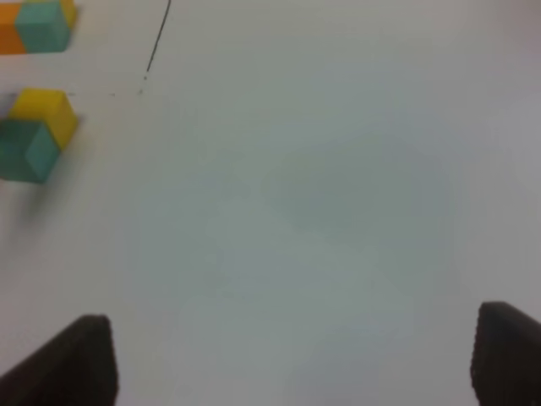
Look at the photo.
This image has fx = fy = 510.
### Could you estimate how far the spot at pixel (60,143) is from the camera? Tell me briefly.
459 mm, roughly.

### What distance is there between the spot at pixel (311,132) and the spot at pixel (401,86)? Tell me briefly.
Estimated: 113 mm.

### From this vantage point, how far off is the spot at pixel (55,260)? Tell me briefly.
The spot at pixel (55,260) sits about 388 mm away.

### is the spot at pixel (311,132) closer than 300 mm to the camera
Nope.

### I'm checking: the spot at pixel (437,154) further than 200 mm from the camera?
Yep.

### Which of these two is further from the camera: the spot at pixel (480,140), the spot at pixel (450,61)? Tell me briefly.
The spot at pixel (450,61).

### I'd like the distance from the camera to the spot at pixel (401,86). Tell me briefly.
Its depth is about 515 mm.

